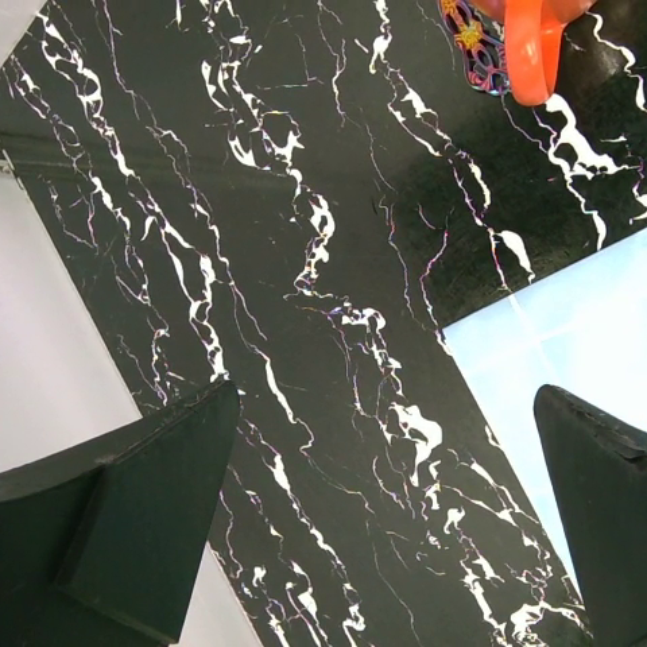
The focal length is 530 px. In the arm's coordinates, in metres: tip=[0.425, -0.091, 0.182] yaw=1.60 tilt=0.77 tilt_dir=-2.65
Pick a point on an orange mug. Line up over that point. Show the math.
Orange mug: pixel (535, 23)
Going straight down, the gripper lands at: (507, 312)
Gap right in the image ≈ 0.022 m
Gap up in the image ≈ 0.119 m
Image right, in the arm's axes = (cos(yaw), sin(yaw)) = (cos(1.60), sin(1.60)) = (-0.029, 1.000)
Image up, in the arm's axes = (-sin(yaw), cos(yaw)) = (-1.000, -0.029)
Move = gap right × image right + gap up × image up = 0.022 × (-0.029, 1.000) + 0.119 × (-1.000, -0.029) = (-0.120, 0.019) m
New position = tip + move = (0.425, -0.091) + (-0.120, 0.019) = (0.305, -0.072) m
Distance to move = √((-0.120)² + 0.019²) = 0.121 m
Lined up already (within 0.02 m)? 0.121 ≥ 0.02, so no
